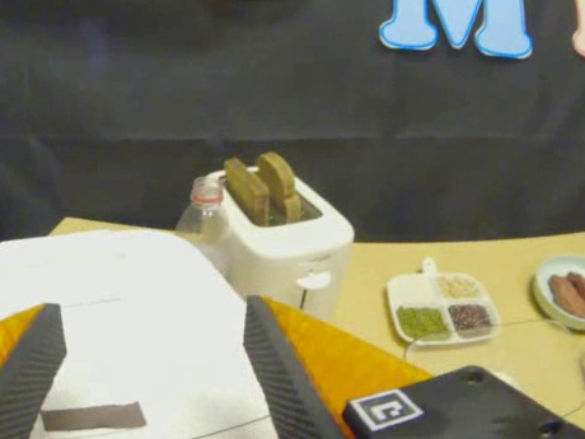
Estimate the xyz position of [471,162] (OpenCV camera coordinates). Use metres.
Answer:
(0.393, -0.110, 0.811)

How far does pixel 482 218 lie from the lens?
35.01 inches

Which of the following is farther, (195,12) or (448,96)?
(448,96)

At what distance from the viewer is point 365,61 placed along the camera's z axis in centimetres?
67.6

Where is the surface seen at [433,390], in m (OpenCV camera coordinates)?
(0.041, 0.052, 0.094)

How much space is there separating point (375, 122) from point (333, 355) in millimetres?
676

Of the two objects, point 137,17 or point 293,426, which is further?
point 137,17

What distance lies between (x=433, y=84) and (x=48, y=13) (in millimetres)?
745

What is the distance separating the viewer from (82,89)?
2.051 ft

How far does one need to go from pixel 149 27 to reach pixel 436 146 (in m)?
0.610

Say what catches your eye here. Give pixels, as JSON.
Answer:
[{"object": "dark button strip", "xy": [93, 418]}, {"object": "closed white rice cooker", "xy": [101, 307]}]

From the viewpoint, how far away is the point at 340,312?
0.588m

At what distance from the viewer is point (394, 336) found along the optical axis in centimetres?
54.3

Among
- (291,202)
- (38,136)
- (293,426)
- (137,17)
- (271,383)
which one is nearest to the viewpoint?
(293,426)

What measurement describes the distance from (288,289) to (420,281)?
28.8 centimetres

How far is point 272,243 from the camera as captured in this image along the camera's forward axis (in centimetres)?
44.6

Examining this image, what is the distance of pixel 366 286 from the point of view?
64.9 centimetres

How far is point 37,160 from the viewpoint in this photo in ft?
2.250
